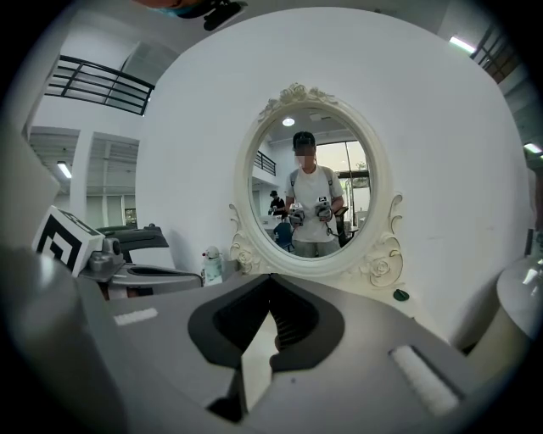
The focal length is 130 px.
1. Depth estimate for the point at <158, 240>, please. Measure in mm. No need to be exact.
574 mm
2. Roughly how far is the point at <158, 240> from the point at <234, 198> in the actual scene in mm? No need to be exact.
527 mm
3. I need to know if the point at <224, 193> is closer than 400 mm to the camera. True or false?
False
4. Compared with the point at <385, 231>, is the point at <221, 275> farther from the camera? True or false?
True
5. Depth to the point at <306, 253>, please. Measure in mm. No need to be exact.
455 mm
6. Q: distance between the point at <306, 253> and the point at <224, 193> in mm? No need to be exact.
424 mm
